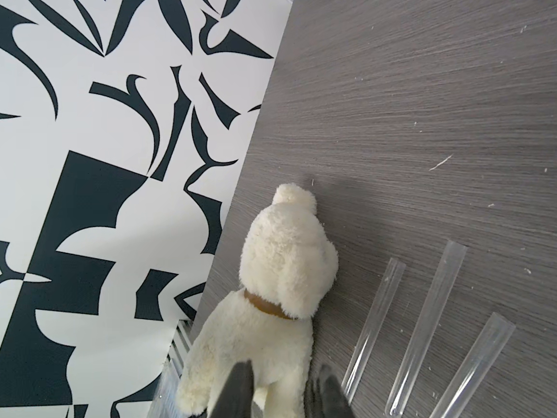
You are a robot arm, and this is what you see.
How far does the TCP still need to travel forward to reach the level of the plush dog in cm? 17.6
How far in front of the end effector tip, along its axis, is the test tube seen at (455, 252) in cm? 16.6
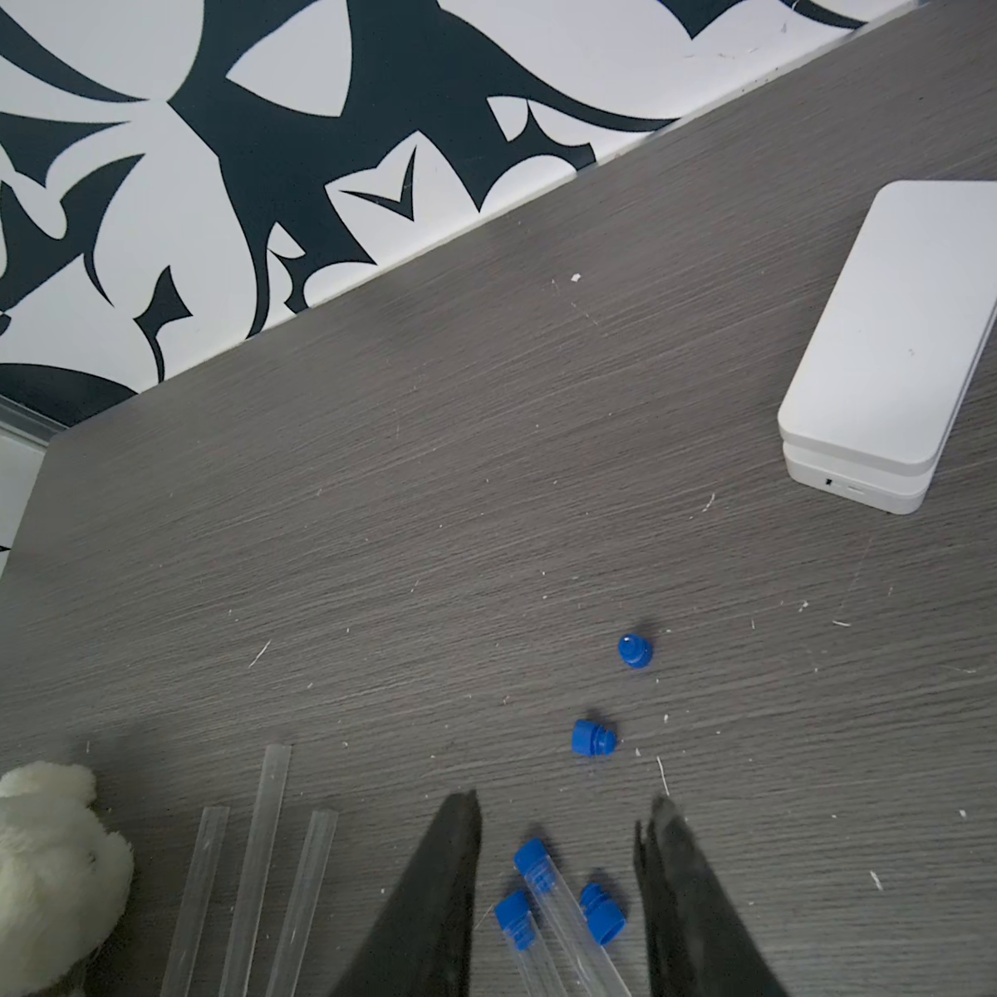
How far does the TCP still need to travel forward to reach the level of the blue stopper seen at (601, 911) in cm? 8.9
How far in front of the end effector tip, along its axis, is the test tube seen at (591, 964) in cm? 8.1
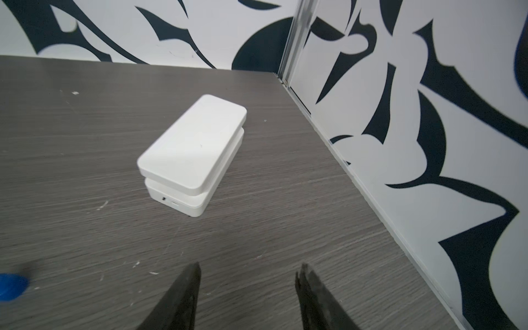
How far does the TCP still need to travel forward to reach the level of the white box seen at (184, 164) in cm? 10.0
